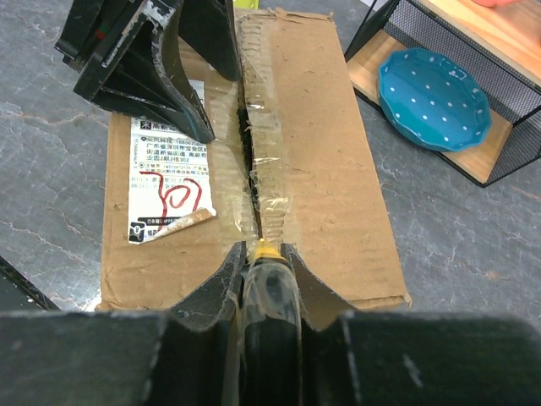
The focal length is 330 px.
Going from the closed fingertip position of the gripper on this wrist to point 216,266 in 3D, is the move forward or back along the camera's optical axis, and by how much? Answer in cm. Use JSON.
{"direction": "forward", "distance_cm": 4.6}

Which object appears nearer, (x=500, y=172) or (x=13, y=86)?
(x=13, y=86)

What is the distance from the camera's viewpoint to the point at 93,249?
1.174 ft

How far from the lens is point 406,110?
1.667 ft

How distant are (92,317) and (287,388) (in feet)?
0.166

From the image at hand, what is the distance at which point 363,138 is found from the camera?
0.257 meters

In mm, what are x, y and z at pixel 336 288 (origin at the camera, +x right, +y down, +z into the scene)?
(41, 52, 204)

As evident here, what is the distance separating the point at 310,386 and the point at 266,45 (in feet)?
0.876

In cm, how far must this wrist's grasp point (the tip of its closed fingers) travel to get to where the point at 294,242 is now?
6.4

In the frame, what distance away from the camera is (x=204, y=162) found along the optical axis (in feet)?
0.744

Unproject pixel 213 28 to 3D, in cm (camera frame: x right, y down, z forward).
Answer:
(-3.7, -11.7, 21.9)

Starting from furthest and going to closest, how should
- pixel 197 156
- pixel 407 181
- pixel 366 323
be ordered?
pixel 407 181, pixel 197 156, pixel 366 323

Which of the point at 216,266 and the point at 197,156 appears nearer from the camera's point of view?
the point at 216,266

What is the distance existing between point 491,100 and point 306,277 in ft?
2.157

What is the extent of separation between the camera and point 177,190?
0.695 feet

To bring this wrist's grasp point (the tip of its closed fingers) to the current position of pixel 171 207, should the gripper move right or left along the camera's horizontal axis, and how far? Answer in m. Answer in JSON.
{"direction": "left", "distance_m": 0.059}

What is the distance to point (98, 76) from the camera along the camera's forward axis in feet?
0.569

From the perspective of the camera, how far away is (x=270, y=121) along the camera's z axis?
0.242m

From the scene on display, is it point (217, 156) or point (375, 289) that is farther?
point (217, 156)

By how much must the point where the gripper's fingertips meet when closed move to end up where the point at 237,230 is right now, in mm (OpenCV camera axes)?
(-18, -4, 62)

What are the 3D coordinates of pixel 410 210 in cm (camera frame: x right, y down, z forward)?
(20.1, 0.9, 46.9)

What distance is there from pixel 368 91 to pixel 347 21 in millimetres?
176

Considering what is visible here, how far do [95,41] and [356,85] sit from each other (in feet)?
1.423

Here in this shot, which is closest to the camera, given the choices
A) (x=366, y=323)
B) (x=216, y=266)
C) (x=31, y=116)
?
(x=366, y=323)

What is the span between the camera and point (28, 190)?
1.203 feet

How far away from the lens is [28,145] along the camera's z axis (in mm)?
386

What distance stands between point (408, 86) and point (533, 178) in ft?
0.870
